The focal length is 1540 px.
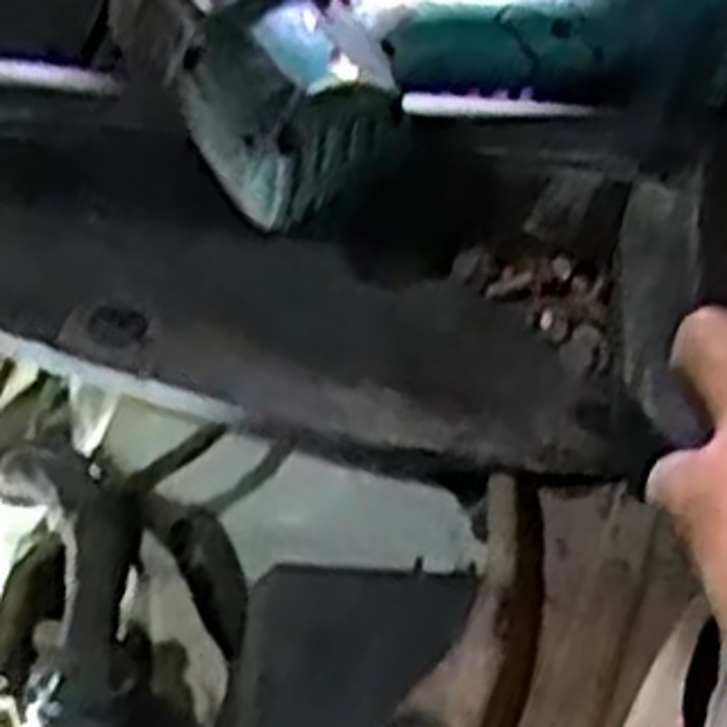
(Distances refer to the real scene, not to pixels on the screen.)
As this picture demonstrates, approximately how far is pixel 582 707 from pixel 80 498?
0.567 feet

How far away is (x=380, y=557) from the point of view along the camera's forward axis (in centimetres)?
53.4

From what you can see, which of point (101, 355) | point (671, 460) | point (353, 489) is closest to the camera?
point (671, 460)

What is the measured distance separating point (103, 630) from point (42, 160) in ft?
0.50

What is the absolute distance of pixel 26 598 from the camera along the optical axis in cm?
52.4

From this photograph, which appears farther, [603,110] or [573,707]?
[603,110]

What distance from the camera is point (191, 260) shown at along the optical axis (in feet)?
1.73

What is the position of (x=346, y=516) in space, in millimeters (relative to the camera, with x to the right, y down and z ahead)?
(-5, 51, 531)

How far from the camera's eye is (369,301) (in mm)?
522

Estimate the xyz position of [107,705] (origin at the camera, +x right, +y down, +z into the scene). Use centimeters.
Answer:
(-7.6, 10.1, 47.8)

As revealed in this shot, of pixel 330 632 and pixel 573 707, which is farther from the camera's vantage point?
pixel 330 632

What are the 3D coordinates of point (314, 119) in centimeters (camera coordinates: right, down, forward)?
(-1.4, -7.0, 43.9)

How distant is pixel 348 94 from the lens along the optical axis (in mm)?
441

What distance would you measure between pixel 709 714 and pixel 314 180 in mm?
183

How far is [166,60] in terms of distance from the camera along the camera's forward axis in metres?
0.46

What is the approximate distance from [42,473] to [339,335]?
10.5 cm

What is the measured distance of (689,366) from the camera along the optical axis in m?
0.43

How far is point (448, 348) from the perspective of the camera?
0.51m

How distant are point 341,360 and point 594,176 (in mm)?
114

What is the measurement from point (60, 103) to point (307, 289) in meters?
0.10

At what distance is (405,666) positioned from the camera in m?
0.46

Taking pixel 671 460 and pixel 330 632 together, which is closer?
pixel 671 460

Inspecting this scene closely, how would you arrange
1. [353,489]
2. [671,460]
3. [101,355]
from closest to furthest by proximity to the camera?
[671,460]
[101,355]
[353,489]
